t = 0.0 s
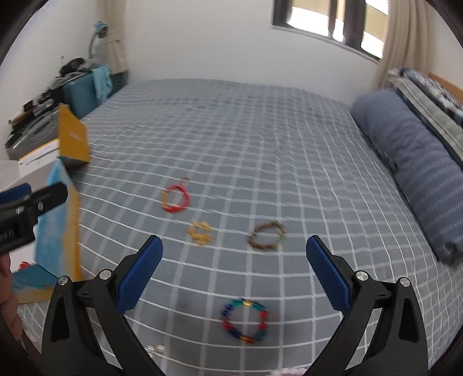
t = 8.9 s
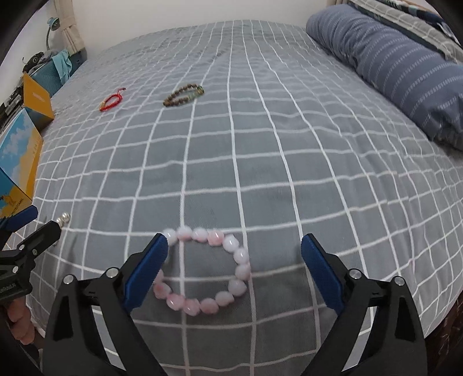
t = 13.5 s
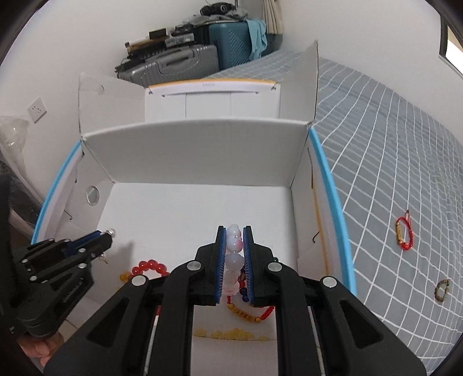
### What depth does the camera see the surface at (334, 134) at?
15.3 inches.

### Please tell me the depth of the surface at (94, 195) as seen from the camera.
9.3 inches.

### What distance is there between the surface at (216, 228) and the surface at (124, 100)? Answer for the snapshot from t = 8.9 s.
12.9 inches.

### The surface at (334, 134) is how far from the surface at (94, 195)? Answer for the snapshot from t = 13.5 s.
21.1 inches.

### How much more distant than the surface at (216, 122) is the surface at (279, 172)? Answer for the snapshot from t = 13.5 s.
2.3 inches.

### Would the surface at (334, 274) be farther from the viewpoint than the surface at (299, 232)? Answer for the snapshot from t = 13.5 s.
No.

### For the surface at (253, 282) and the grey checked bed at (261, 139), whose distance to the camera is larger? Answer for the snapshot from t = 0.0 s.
The grey checked bed at (261, 139).

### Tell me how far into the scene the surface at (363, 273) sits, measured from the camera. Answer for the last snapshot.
7.2 inches.

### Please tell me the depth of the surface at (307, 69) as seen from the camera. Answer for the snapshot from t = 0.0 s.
31.7 inches.

